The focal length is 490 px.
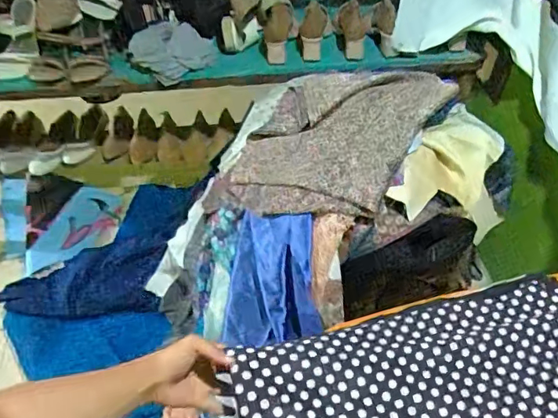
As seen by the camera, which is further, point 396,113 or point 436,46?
point 436,46

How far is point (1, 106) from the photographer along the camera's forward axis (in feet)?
5.316

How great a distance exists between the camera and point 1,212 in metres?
1.820

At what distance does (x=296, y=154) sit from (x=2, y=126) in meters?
1.126

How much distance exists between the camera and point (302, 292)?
3.349ft

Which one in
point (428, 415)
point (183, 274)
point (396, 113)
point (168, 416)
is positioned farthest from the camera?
point (183, 274)

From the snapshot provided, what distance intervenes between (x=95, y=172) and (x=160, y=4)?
2.453 feet

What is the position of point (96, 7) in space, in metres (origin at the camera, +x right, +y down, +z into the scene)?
(-0.461, -0.516, 1.311)

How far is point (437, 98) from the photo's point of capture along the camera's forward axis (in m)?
1.009

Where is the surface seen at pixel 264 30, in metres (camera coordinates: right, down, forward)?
(-0.036, -0.479, 1.325)

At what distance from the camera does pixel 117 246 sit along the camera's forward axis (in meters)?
1.581

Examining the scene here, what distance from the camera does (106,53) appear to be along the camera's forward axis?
1.246 meters

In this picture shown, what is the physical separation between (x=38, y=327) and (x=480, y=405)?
1293mm

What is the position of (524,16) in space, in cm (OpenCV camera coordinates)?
(57.7, -45.5, 109.1)

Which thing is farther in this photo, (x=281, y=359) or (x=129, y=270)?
(x=129, y=270)

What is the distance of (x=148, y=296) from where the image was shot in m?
1.503

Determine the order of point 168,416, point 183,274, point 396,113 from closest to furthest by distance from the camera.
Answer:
point 396,113
point 168,416
point 183,274

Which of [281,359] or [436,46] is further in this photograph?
[436,46]

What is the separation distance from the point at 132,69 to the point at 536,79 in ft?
3.231

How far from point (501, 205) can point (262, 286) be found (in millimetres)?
630

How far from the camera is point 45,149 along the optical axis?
1.572 metres

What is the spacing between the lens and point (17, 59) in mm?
1199

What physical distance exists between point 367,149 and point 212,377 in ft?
1.718
